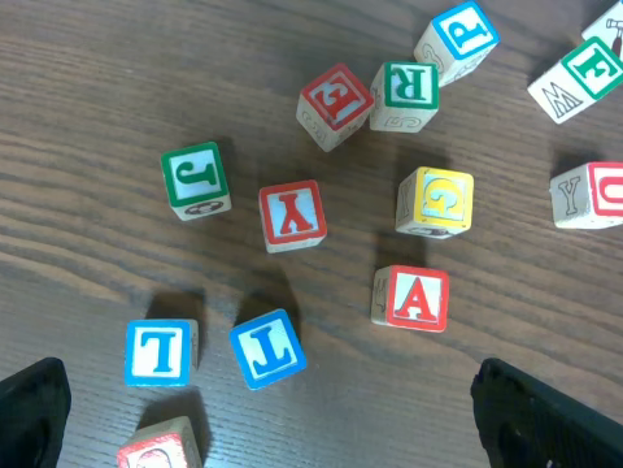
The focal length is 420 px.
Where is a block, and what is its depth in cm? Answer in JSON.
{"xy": [335, 105], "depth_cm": 22.4}
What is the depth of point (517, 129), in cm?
25.7
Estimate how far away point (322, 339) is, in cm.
23.2
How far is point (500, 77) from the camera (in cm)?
26.3
